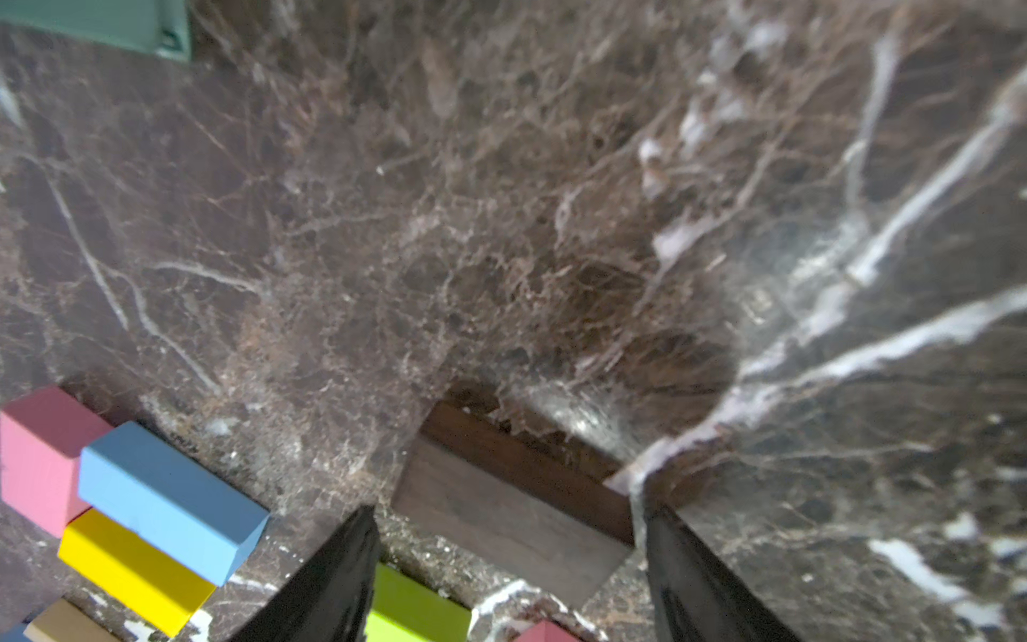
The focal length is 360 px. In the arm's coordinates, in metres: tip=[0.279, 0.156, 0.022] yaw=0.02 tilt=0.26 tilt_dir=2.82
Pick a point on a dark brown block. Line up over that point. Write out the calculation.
Dark brown block: pixel (501, 482)
Where the gripper would land: (512, 527)
Offset right in the picture ≈ -0.002 m
Offset up in the picture ≈ 0.016 m
Picture right, in the arm's axes = (cos(yaw), sin(yaw)) = (cos(0.02), sin(0.02)) = (1.000, 0.020)
Picture up, in the arm's axes = (-sin(yaw), cos(yaw)) = (-0.020, 1.000)
Move = offset right × picture right + offset up × picture up = -0.002 × (1.000, 0.020) + 0.016 × (-0.020, 1.000) = (-0.002, 0.016) m
New position = tip + move = (0.279, 0.156) + (-0.002, 0.016) = (0.277, 0.172) m
Length of the move = √((-0.002)² + 0.016²) = 0.016 m
Lined up before the move (within 0.02 m)? 0.016 < 0.02, so yes
